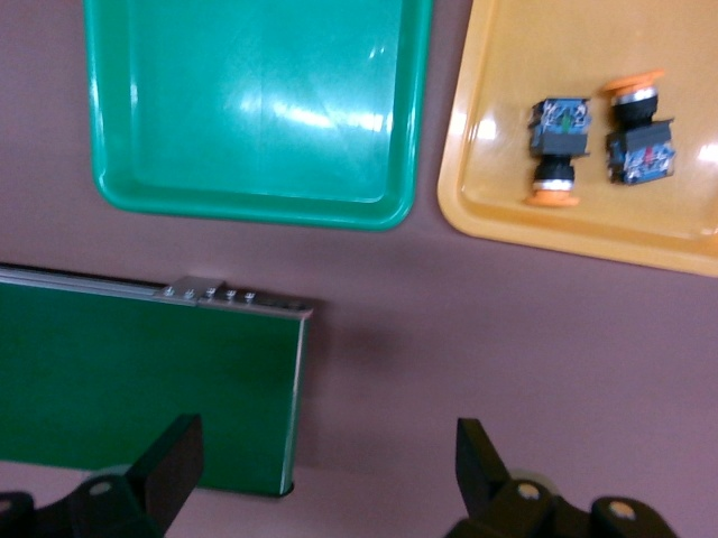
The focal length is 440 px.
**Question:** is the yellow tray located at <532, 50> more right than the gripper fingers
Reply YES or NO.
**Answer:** YES

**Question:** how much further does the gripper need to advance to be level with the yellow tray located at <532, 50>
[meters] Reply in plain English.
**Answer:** Projected onto the approach axis, the distance from the fingertips to the yellow tray located at <532, 50> comes to 0.192 m.

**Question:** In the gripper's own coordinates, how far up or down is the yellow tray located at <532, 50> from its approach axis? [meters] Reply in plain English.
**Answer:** For the arm to point straight at the yellow tray located at <532, 50>, its up/down shift in the tool frame is 0.208 m up.

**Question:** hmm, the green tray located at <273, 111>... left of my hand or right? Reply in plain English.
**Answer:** With the gripper as reference, the green tray located at <273, 111> sits to the left.

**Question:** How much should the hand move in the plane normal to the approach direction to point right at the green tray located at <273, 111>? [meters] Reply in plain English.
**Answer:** To center the green tray located at <273, 111> on the tool axis, the gripper moves 0.058 m left and 0.165 m up.

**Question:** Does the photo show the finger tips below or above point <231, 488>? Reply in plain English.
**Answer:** The finger tips appear above point <231, 488> in the photo.

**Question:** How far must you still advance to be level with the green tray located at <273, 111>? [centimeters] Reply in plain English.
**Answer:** The fingertips would draw level with the green tray located at <273, 111> after a forward move of 20.4 cm.

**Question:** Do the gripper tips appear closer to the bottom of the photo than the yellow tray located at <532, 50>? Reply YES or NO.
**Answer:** YES.

